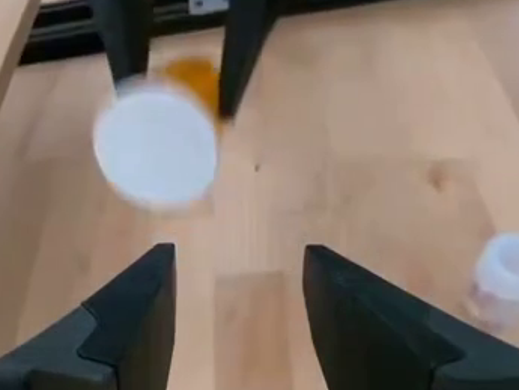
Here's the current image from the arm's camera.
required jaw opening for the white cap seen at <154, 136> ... 0.04 metres
